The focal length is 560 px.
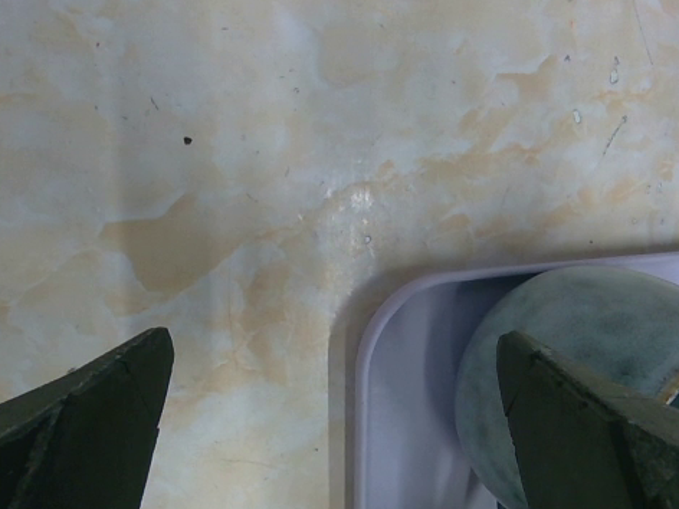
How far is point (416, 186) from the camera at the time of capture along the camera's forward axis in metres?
0.207

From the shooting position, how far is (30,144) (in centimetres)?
16.0

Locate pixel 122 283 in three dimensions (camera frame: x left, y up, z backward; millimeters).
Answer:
(68, -9, -175)

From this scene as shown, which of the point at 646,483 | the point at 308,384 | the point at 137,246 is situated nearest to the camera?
the point at 646,483

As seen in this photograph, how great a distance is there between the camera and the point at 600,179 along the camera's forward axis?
238mm

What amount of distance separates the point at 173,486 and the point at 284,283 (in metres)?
0.081

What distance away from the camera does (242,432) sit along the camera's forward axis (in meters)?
0.198

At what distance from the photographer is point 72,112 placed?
0.533 feet

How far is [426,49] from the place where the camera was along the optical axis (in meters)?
0.200

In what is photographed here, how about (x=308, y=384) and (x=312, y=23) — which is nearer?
(x=312, y=23)

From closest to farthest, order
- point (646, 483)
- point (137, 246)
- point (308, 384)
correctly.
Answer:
1. point (646, 483)
2. point (137, 246)
3. point (308, 384)

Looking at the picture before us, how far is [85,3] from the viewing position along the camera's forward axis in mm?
159

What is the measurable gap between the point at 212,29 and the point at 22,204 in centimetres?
7.7

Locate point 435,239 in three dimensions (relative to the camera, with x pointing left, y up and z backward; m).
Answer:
(-0.036, 0.006, -0.214)

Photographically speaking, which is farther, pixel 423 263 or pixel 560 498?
pixel 423 263

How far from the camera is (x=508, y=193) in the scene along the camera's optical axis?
0.730 feet

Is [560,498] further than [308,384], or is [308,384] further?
[308,384]

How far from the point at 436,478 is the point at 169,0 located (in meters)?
0.200

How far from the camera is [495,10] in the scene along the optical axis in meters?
0.207

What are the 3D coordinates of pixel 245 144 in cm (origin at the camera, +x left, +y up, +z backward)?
(3.0, 3.5, -18.2)

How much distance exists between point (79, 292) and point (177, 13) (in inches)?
3.52

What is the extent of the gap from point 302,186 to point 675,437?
0.451 ft
